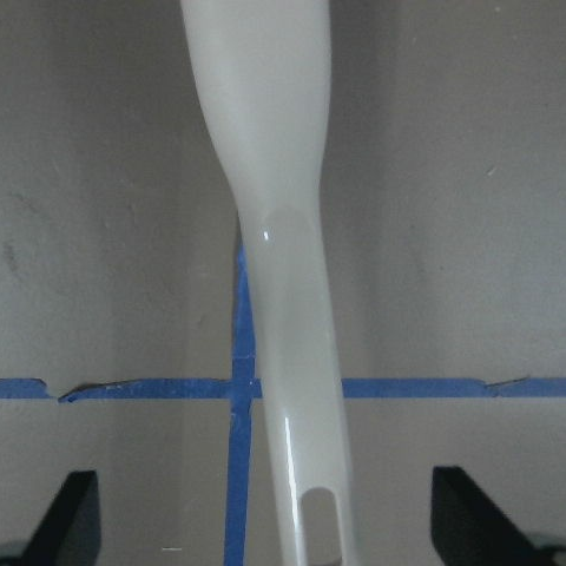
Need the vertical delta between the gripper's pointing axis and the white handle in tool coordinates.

up 12.2cm

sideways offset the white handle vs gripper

left 0.2cm

